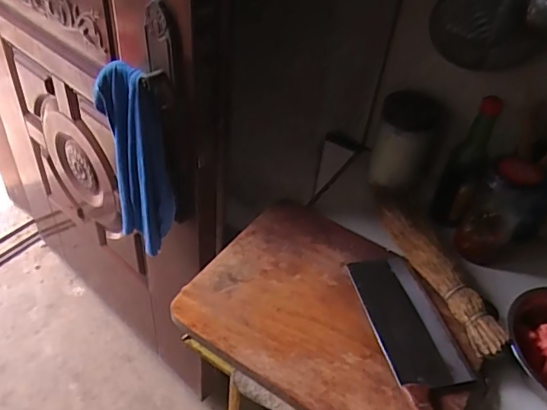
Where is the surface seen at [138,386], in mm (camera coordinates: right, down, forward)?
(-426, 573, 1552)

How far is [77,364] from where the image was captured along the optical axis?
5.019 ft

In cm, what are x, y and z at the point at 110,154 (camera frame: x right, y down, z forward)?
(-39.0, -12.1, 117.4)

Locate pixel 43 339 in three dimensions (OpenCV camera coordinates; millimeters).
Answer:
(-754, 440, 1610)

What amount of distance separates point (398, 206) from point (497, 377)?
377mm

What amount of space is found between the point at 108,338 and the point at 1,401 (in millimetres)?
348

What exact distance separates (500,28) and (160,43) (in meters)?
0.530

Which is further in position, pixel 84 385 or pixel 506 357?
pixel 84 385

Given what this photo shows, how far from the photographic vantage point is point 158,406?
1515 mm

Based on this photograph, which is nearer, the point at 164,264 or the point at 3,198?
the point at 164,264

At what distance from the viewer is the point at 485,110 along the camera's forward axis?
811 millimetres

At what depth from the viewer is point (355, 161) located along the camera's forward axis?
1028mm

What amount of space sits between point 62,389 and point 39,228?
0.717 m

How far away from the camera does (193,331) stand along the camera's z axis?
0.679 m

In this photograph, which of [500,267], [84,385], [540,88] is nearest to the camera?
[540,88]

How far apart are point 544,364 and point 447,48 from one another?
20.94 inches

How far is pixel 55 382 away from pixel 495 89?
1.431 meters

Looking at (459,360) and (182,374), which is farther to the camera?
(182,374)

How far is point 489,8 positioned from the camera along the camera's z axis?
75.7cm

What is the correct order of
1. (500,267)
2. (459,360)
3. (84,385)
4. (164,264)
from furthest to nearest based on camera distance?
1. (84,385)
2. (164,264)
3. (500,267)
4. (459,360)

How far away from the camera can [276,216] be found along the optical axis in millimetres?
850

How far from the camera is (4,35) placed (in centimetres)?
123.1

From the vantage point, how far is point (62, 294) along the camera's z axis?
1745 millimetres
